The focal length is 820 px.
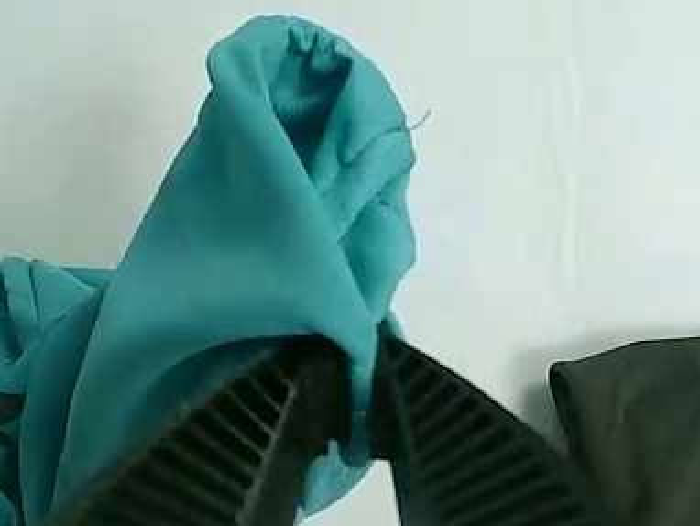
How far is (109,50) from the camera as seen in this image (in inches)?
12.93

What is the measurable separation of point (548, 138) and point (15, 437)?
212 millimetres

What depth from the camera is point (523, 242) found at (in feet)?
0.98

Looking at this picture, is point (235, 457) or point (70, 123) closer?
point (235, 457)

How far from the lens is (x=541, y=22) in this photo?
327 mm

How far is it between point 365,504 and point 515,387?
6.4 cm

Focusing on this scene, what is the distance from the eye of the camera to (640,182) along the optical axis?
1.002 feet

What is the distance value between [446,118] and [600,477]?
0.14 m

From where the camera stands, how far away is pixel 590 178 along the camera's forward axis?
0.31 metres

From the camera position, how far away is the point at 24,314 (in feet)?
0.93

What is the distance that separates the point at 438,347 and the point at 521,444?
0.18m

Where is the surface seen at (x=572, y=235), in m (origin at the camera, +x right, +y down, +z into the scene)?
(0.082, -0.010, 0.300)

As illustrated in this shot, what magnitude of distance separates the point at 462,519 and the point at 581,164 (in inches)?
9.36

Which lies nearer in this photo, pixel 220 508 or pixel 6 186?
pixel 220 508

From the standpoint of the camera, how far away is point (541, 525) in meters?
0.09

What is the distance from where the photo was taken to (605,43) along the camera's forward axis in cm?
32.3

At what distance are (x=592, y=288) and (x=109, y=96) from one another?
0.645 feet

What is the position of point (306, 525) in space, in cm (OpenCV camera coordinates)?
(-1.4, 8.4, 27.2)

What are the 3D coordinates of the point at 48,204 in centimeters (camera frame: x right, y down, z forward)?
(-11.0, -2.2, 31.0)

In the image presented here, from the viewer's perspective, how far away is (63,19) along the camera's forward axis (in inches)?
13.10

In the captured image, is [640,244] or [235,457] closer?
[235,457]
